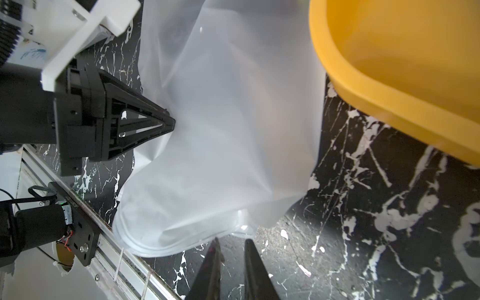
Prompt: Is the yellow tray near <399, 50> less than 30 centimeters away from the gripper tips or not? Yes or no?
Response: yes

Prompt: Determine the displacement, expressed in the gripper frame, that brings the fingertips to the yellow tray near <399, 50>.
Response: right: 11.8 centimeters, then up: 9.5 centimeters, then forward: 7.6 centimeters

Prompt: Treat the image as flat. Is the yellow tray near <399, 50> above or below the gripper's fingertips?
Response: above

